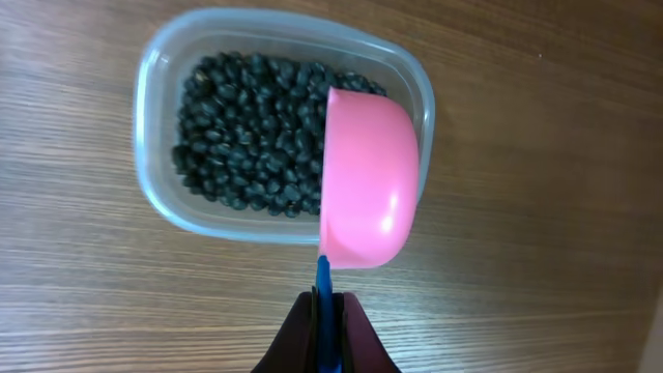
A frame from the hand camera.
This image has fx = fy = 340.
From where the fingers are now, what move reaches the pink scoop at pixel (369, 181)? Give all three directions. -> Right: 1.3 centimetres / up: 2.7 centimetres / forward: 2.9 centimetres.
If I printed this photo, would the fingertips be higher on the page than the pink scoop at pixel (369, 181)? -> No.
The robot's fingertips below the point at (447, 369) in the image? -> No.
